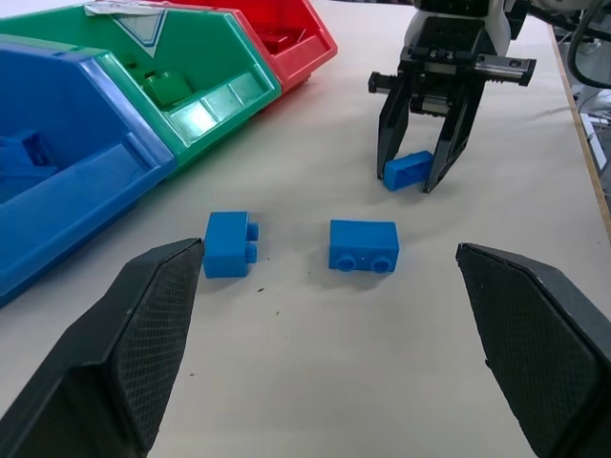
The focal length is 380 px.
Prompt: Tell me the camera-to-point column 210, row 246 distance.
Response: 0.17 meters

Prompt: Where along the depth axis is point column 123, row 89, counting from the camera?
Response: 0.19 meters

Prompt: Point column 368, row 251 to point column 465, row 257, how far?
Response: 0.07 meters

